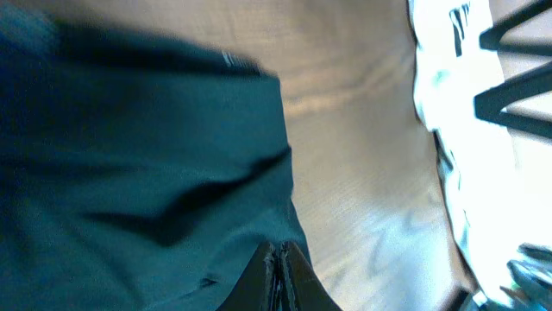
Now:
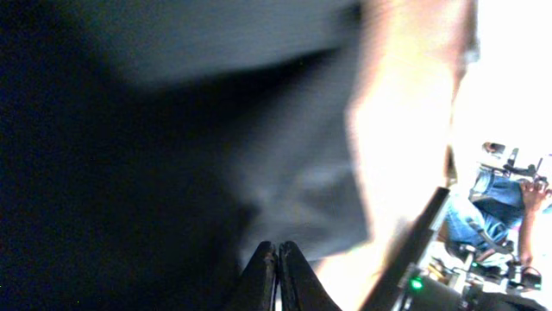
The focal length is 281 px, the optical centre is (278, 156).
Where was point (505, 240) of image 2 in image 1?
out of view
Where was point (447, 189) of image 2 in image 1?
[467, 292]
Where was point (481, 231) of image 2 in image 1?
out of view
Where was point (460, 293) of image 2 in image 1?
out of view
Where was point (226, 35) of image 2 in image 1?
[227, 176]
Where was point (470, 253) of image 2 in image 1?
out of view
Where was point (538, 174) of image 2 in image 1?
out of view
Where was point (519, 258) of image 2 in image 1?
out of view
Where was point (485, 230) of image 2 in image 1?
out of view
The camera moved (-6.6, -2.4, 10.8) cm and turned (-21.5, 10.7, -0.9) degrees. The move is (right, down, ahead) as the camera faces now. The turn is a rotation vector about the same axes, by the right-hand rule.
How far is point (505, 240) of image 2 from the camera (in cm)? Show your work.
In image 1: out of view, so can't triangulate
Depth ≈ 143.8 cm
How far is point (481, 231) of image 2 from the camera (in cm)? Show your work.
In image 1: out of view, so can't triangulate
Depth ≈ 151.2 cm
